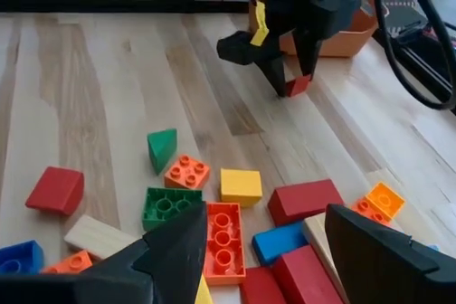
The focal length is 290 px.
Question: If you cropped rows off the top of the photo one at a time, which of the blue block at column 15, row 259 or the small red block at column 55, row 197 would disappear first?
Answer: the small red block

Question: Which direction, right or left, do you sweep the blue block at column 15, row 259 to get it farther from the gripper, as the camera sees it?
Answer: left

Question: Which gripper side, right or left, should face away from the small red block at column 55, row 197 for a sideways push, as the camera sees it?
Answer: right

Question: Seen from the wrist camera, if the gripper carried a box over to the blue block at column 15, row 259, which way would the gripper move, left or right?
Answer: left

